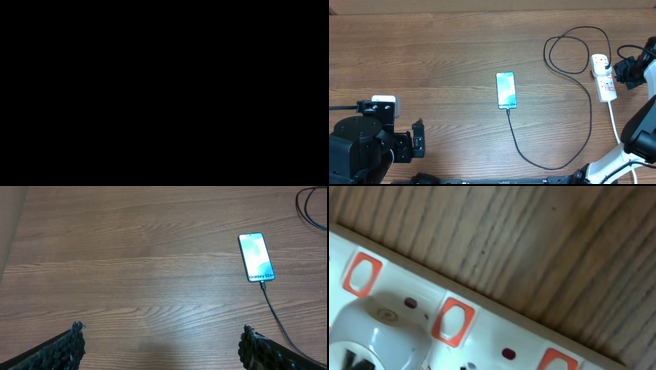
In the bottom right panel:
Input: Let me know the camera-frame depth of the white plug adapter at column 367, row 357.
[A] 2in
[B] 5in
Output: [B] 5in
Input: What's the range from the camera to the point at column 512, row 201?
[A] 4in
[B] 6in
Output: [B] 6in
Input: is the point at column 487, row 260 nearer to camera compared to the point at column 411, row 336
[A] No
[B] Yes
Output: [A] No
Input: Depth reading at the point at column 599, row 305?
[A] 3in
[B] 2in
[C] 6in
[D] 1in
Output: [C] 6in
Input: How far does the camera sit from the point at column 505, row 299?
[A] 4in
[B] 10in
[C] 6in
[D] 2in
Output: [C] 6in
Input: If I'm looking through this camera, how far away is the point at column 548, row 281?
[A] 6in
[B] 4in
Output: [A] 6in
